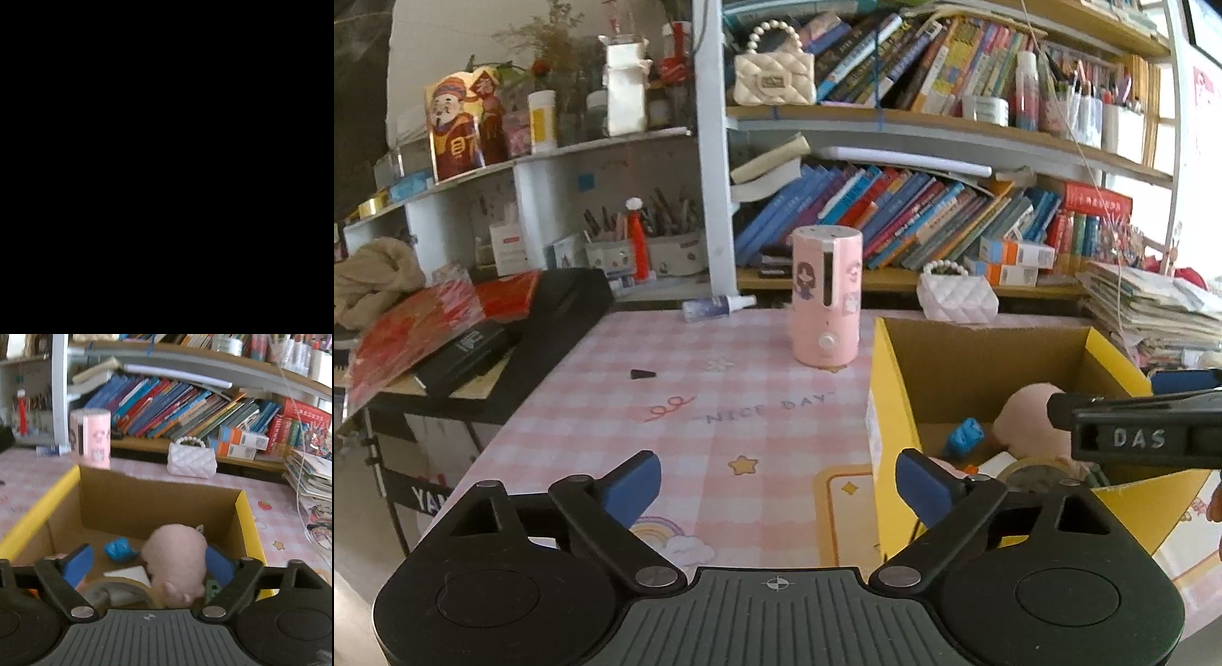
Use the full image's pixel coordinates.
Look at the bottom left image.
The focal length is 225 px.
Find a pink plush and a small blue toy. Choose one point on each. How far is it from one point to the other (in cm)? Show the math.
Pink plush: at (173, 549), depth ≈ 25.1 cm
Small blue toy: at (120, 549), depth ≈ 29.2 cm
Difference in the image plane ≈ 6.8 cm
Depth difference = 29.2 − 25.1 = 4.1 cm
Straight-line distance = √(difference in the image plane² + depth difference²) = √(6.8² + 4.1²) = 7.9 cm
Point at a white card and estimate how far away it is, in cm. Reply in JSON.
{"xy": [132, 572], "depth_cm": 27.4}
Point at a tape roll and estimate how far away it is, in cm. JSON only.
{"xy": [111, 590], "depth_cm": 22.7}
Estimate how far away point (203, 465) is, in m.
0.552
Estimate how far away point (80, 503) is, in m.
0.346
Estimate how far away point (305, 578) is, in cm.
6.9
